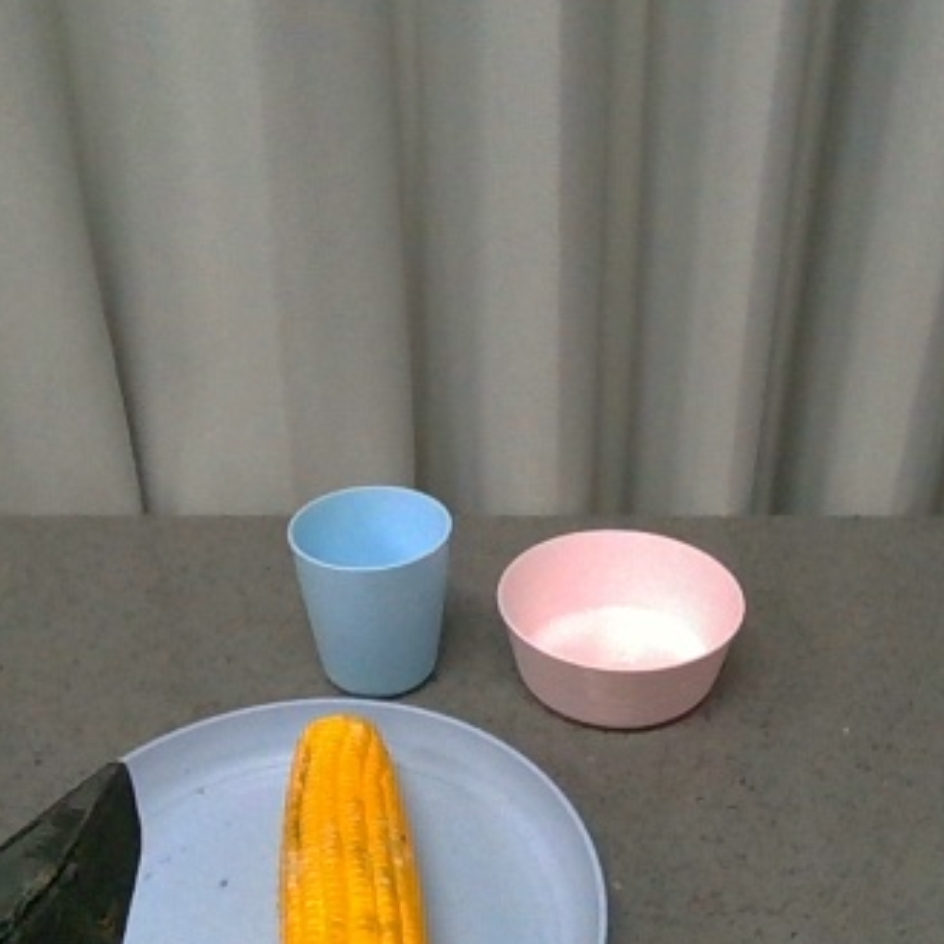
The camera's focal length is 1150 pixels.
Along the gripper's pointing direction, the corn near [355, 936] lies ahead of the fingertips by 18.2 cm.
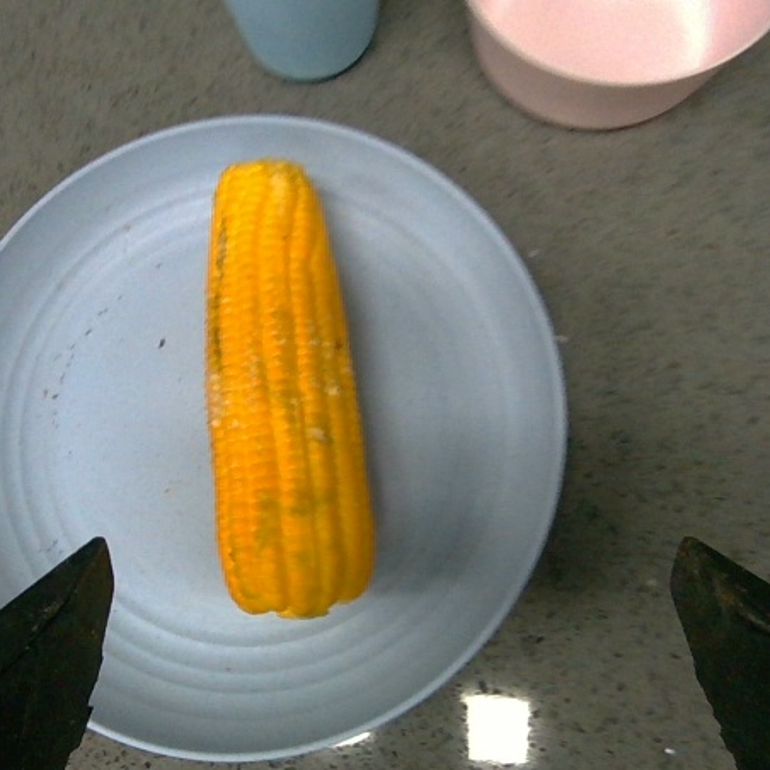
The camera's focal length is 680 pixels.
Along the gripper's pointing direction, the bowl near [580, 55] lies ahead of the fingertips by 23.2 cm.
